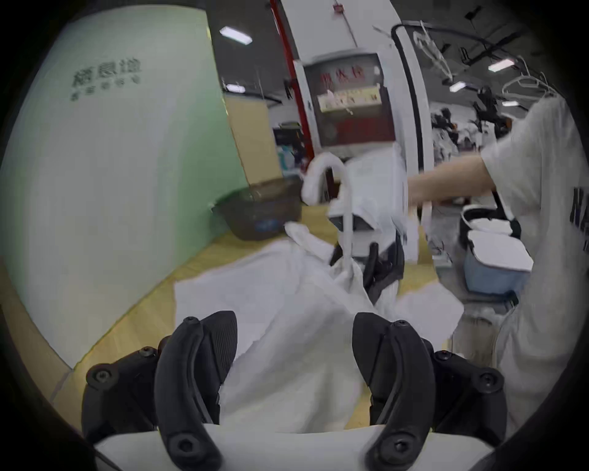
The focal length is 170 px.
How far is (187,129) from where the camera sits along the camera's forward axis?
52.7 cm

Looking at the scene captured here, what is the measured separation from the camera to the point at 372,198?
19.6 cm

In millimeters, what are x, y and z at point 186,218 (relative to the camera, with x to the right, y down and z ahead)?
(-410, -66, 578)

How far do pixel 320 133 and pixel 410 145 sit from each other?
2.235ft

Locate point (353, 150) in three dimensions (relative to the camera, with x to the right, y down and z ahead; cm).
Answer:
(43.4, -63.6, 115.4)

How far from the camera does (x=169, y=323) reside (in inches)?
12.92

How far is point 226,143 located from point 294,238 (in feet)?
1.87

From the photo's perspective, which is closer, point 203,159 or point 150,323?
point 150,323

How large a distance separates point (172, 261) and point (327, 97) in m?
1.40

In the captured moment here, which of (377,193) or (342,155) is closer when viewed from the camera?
(377,193)

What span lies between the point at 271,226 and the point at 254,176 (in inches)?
17.61

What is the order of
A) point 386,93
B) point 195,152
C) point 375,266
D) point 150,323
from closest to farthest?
point 375,266
point 150,323
point 195,152
point 386,93

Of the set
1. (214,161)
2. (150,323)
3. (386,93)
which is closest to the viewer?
(150,323)

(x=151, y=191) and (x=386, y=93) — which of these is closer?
(x=151, y=191)

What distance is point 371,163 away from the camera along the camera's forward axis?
228mm

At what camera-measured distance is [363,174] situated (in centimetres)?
22.6

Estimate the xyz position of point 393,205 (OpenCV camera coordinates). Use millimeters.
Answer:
(113, -35, 178)

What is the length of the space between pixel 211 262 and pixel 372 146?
123.5 centimetres

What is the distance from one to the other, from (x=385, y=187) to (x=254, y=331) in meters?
0.32

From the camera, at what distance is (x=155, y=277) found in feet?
1.54

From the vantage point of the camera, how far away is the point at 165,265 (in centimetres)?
50.7

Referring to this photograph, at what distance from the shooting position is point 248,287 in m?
0.40

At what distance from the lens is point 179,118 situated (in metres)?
0.49
